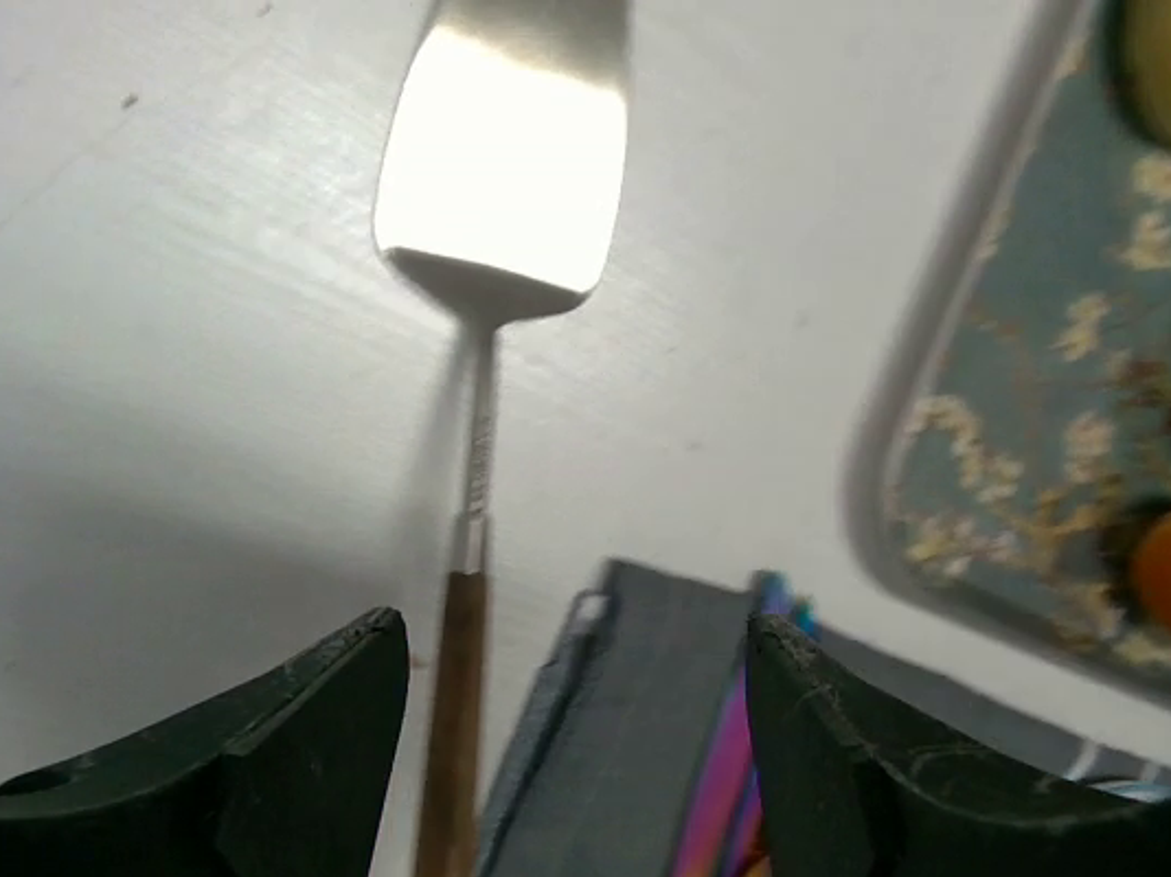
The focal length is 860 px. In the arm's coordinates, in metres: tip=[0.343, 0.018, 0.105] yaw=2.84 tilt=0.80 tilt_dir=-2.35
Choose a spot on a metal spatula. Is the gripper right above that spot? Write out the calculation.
Metal spatula: pixel (505, 147)
Where the gripper would land: (476, 561)
Gap right in the image ~ 0.017 m
Gap up in the image ~ 0.097 m
Image right, in the arm's axes = (cos(yaw), sin(yaw)) = (cos(2.84), sin(2.84)) = (-0.955, 0.297)
Image up, in the arm's axes = (-sin(yaw), cos(yaw)) = (-0.297, -0.955)
Move = gap right * image right + gap up * image up = 0.017 * (-0.955, 0.297) + 0.097 * (-0.297, -0.955) = (-0.045, -0.088) m
Goal = tip + move = (0.343, 0.018) + (-0.045, -0.088) = (0.298, -0.070) m
Distance to move = sqrt((-0.045)**2 + (-0.088)**2) = 0.099 m
Lined up (within 0.02 m)? 0.099 >= 0.02, so no
